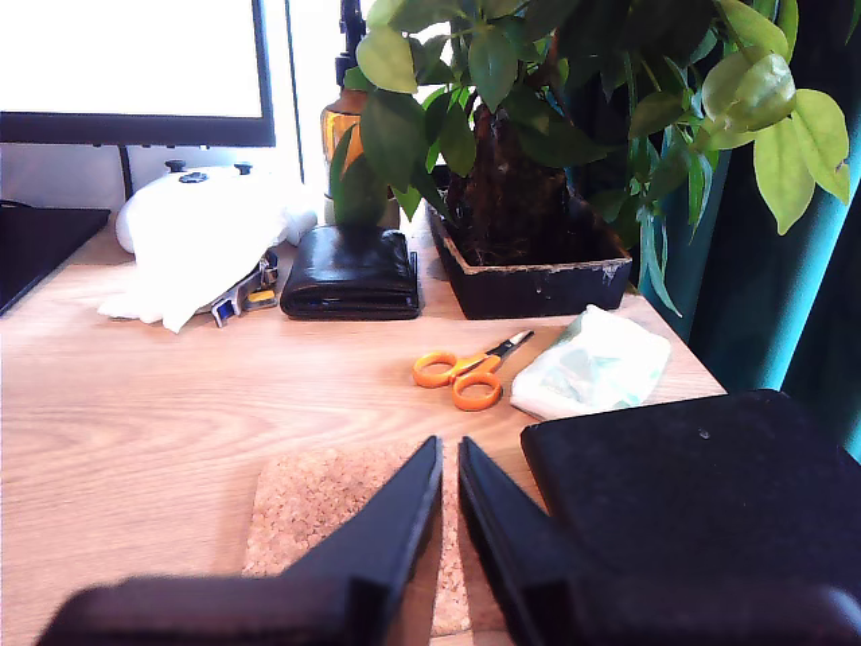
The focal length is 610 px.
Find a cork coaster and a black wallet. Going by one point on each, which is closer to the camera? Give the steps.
Cork coaster: pixel (312, 491), depth: about 27.7 cm
Black wallet: pixel (354, 272), depth: about 42.4 cm
Depths: 27.7 < 42.4
Closer: cork coaster
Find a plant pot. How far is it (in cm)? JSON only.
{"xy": [515, 290], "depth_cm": 40.8}
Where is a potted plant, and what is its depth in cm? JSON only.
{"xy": [692, 117], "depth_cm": 35.9}
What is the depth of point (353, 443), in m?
0.312
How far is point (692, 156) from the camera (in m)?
0.362
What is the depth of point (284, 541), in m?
0.254
